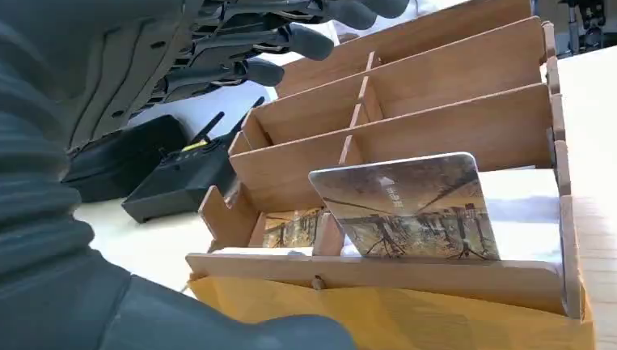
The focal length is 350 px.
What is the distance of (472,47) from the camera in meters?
0.198

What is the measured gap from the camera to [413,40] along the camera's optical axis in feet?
0.769

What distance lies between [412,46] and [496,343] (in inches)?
7.26

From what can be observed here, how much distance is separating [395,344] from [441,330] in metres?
0.029

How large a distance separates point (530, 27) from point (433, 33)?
2.35 inches

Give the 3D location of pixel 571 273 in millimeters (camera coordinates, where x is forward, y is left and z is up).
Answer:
(105, -82, -31)

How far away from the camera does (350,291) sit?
0.155 m

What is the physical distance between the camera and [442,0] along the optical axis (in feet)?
2.196

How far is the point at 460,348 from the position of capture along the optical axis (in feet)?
0.472

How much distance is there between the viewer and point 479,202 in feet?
0.336

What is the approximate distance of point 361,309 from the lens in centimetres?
15.8

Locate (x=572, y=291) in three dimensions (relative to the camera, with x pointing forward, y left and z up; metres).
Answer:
(0.105, -0.082, -0.036)

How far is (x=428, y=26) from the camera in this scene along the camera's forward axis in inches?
8.91

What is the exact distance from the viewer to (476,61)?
7.90 inches

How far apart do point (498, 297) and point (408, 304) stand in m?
0.036

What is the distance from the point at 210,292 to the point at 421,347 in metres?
0.128

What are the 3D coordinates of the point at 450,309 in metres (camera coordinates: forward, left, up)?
(0.134, -0.056, -0.052)

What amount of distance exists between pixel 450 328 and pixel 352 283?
0.143 ft
